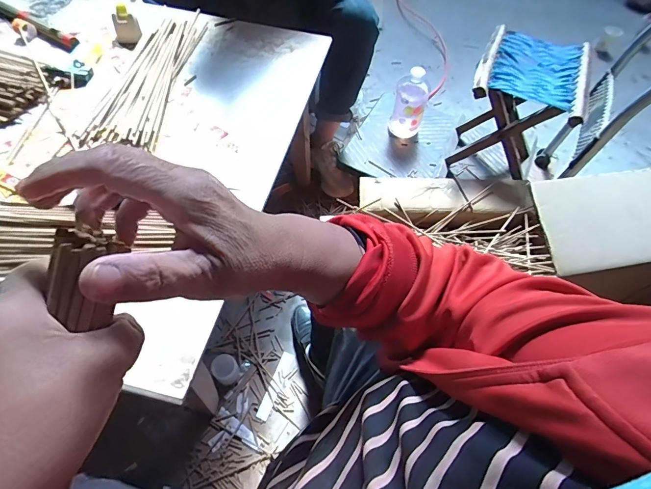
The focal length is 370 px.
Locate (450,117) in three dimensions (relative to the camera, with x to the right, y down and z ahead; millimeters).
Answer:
(393, -401, 1180)

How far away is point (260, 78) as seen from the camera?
0.745 meters

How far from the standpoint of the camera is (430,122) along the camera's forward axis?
3.725 ft

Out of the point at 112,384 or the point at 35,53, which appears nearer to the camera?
the point at 112,384

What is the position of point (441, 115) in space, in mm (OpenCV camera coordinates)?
(368, -408, 1189)

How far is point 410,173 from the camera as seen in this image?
1078 mm

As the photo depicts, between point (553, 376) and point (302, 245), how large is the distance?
150mm

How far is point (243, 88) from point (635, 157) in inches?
56.79

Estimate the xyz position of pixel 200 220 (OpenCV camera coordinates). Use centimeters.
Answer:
(-6.1, -1.2, 18.1)

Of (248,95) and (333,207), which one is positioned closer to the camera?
(248,95)

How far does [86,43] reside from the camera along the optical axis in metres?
0.756

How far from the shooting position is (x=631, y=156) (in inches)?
53.89

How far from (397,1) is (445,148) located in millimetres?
1109

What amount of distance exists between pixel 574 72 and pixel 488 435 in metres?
0.956

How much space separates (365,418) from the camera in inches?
10.19

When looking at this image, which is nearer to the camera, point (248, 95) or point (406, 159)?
point (248, 95)

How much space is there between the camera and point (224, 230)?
188 mm

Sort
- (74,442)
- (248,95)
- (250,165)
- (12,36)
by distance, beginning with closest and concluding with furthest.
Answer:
(74,442), (250,165), (248,95), (12,36)

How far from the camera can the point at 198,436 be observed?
2.603ft

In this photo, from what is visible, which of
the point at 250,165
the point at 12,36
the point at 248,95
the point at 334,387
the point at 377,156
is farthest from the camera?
the point at 377,156

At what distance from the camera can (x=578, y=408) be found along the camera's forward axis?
166mm

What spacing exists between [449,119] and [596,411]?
114.7 centimetres

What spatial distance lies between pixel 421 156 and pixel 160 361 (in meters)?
0.901
